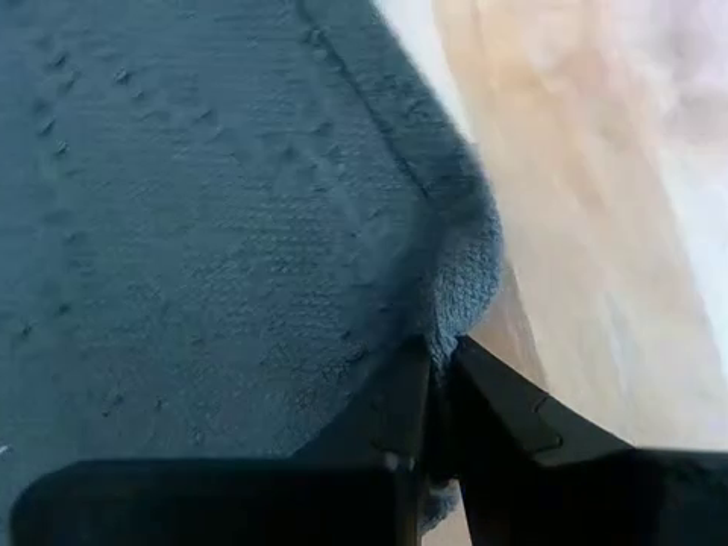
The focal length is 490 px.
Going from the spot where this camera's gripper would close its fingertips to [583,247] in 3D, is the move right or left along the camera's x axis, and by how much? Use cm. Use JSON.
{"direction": "right", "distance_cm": 3.6}

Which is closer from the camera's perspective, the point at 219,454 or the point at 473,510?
the point at 473,510

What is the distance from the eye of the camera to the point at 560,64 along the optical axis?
118 mm

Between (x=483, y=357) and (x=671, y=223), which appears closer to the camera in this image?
(x=483, y=357)

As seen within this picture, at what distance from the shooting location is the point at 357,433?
62 mm

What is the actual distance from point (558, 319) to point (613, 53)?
0.068 m

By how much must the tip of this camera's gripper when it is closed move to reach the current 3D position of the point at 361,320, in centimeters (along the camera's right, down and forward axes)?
(-1.7, -0.9, 0.1)

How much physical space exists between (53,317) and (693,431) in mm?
149

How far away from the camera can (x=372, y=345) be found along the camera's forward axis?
10.8 centimetres

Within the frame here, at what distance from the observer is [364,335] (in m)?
0.108

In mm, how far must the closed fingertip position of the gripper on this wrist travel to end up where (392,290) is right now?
19

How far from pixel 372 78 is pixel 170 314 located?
0.230 feet

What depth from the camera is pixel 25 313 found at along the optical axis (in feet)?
0.362

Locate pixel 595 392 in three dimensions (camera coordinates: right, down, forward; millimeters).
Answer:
(55, 28, 113)

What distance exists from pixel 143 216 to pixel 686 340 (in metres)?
0.130

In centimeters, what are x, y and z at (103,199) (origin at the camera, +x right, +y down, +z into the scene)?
(-5.8, -1.6, 11.2)

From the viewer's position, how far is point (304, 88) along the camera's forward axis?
114mm

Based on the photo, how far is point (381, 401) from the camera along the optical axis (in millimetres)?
72

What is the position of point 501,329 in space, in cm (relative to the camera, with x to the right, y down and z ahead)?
(3.2, 1.3, 11.4)

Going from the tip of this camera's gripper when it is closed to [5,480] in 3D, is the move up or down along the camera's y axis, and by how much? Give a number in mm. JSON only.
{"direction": "down", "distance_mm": 25}

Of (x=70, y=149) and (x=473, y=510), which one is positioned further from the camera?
(x=70, y=149)

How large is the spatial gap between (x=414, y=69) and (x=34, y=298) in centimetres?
9.9

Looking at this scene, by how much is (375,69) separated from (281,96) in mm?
23

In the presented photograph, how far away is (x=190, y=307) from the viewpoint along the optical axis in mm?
110

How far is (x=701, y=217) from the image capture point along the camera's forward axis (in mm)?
115
